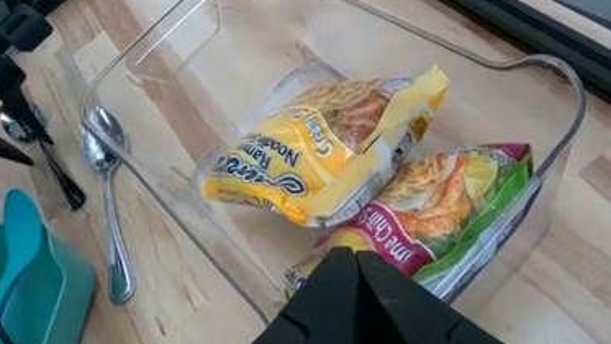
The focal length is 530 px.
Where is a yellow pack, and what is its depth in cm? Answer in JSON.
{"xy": [312, 164], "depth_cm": 27.4}
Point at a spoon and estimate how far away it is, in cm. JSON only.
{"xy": [100, 156], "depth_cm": 44.8}
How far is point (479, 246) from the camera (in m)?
0.207
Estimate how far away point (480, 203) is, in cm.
21.4
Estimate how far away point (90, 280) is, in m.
0.386
